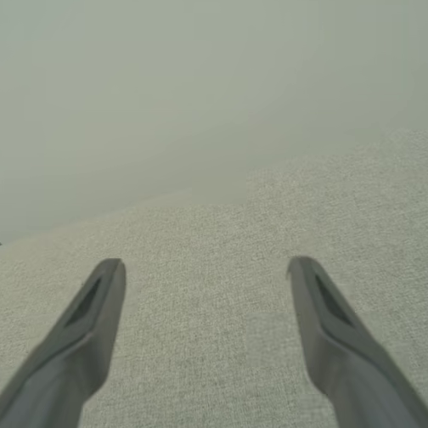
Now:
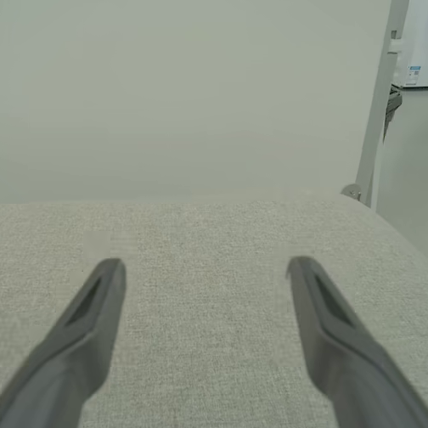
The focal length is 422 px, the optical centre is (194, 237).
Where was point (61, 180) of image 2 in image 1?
[158, 178]
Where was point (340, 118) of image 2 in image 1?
out of view
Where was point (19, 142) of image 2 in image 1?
[114, 153]
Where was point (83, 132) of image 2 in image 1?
[168, 129]
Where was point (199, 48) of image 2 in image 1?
[260, 14]
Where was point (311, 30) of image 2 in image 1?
out of view
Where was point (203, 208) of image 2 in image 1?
[296, 174]
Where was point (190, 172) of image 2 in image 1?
[278, 140]
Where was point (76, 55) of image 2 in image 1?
[145, 58]
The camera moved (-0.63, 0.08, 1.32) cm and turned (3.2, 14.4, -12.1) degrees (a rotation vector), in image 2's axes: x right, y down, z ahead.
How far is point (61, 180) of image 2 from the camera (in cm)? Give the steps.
Same point in image 1: (158, 178)
Lens distortion: small
With the camera's turn undone = (158, 178) rotated by (-3.2, -14.4, 12.1) degrees = (60, 181)
Shift in x = 60 - 61 = -1 px, too small to triangulate
Estimated depth ≈ 69.2 cm
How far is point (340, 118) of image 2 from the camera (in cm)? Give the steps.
Same point in image 1: out of view, so can't triangulate
Estimated depth ≈ 66.9 cm
